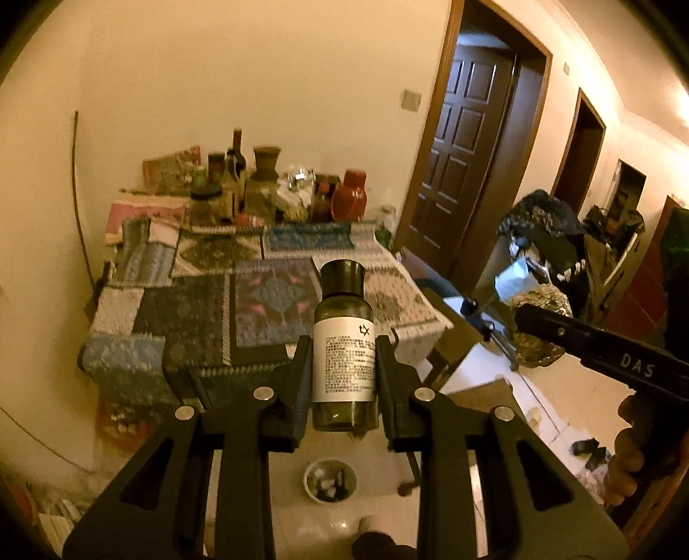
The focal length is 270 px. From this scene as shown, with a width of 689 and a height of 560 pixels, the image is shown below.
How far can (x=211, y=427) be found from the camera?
0.225 ft

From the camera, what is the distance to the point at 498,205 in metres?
1.53

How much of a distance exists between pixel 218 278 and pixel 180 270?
0.10 meters

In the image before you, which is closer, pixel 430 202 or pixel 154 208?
pixel 154 208

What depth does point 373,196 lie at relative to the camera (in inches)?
45.14

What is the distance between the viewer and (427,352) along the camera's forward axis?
1.887 feet

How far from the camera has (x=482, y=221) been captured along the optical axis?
1.67m

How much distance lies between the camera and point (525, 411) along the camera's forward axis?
111.4cm

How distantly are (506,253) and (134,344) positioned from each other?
1942 millimetres

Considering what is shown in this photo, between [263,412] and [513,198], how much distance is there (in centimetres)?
183.6

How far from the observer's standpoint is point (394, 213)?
1.16 m

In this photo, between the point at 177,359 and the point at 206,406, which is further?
the point at 206,406

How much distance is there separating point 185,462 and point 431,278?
2127 millimetres

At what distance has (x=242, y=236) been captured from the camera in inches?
26.30

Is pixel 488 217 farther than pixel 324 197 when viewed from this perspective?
Yes

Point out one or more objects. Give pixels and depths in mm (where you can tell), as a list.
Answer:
- table (207, 301): 477 mm
- small round bin (330, 480): 716 mm
- brown door (470, 138): 1562 mm
- foil ball (538, 344)
- smoky green bottle (343, 345): 109 mm

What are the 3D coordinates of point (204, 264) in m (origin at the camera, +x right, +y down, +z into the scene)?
(-0.334, -0.033, 0.566)

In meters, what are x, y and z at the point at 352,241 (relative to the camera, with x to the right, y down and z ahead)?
(0.020, -0.106, 0.776)
